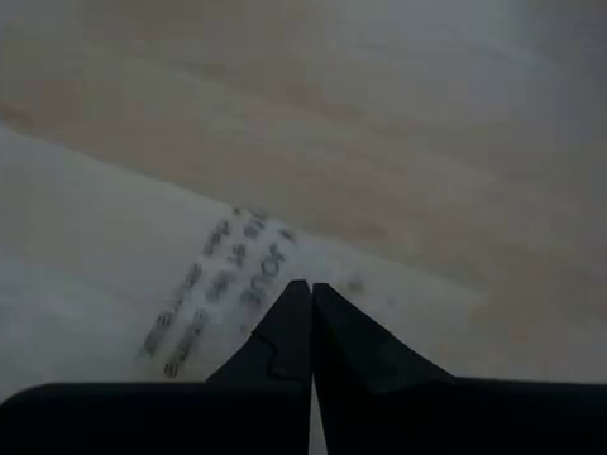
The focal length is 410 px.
How far back from the spot at pixel [263, 377] is the spot at pixel [524, 324] along the optical axis? Use a full sentence.
From the camera, the spot at pixel [524, 324] is more distant than the spot at pixel [263, 377] by 79 mm.

How far is the spot at pixel [325, 173] from me, looking through this camera? Use a full sentence.
The estimated depth of the spot at pixel [325, 173] from the camera is 143 mm.

what depth is the spot at pixel [108, 286] at
Use a full sentence.
The spot at pixel [108, 286] lies at roughly 131 mm from the camera.

Determine whether the spot at pixel [586, 20] is positioned farther from the camera than the spot at pixel [253, 364]. (Y/N)
Y

Checking: how far is the spot at pixel [605, 206] from my camera right now? Use a full sentence.
In this image, the depth of the spot at pixel [605, 206] is roughly 146 mm.

need distance the spot at pixel [325, 173] to the spot at pixel [605, 206]
Use a full sentence.
distance from the spot at pixel [325, 173] to the spot at pixel [605, 206] is roughly 95 mm

Straight-line distance, the spot at pixel [524, 324] to the spot at pixel [108, 286]? Use a full sentence.
The spot at pixel [524, 324] and the spot at pixel [108, 286] sit about 137 mm from each other.

